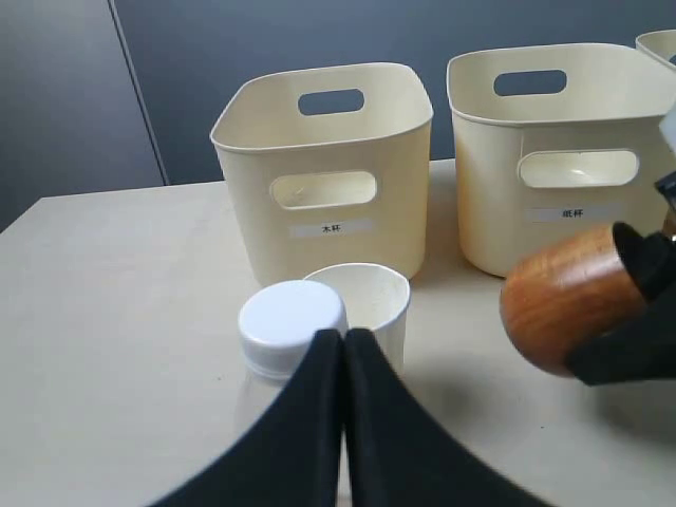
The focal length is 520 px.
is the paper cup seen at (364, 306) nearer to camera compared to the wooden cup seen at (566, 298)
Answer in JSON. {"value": false}
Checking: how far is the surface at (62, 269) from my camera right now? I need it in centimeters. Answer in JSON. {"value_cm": 58.0}
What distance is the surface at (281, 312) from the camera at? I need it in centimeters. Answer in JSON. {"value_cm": 18.9}
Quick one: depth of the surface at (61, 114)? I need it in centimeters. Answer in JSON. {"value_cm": 100.5}
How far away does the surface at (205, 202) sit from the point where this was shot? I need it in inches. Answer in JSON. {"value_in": 27.1}
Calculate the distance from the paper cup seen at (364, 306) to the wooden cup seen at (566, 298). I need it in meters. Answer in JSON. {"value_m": 0.127}
